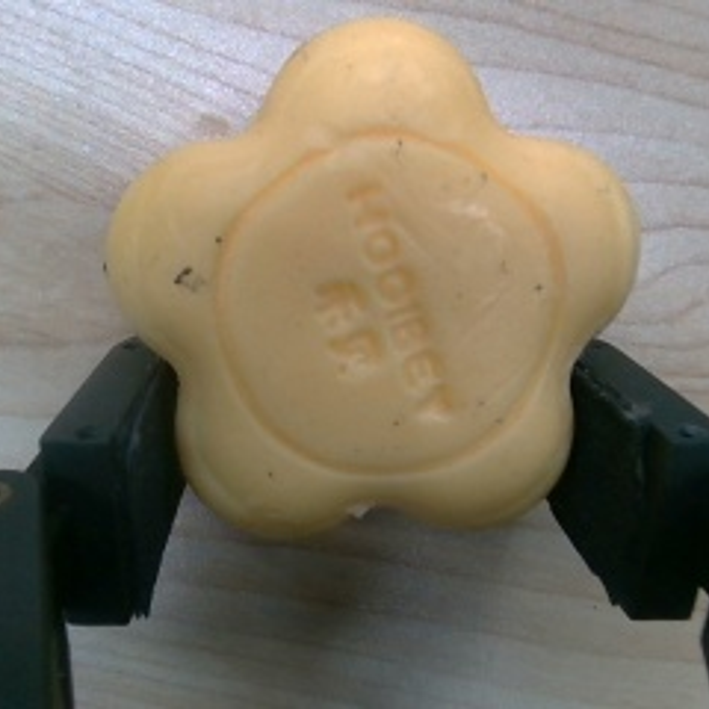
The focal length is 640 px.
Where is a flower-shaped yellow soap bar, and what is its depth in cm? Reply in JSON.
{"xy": [370, 258], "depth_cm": 6.2}
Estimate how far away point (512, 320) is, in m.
0.064
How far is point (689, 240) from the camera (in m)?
0.106
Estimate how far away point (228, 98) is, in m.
0.095
